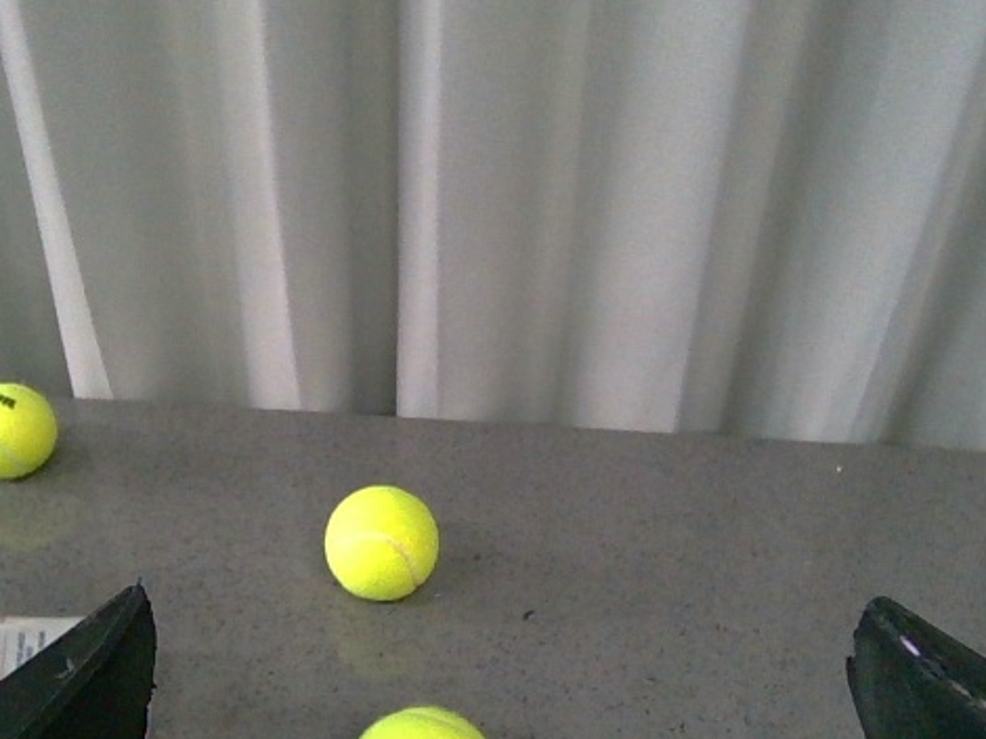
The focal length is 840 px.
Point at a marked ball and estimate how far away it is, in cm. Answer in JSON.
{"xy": [3, 427], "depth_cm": 57.6}
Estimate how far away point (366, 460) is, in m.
0.647
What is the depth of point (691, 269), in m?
0.624
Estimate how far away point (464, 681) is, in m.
0.454
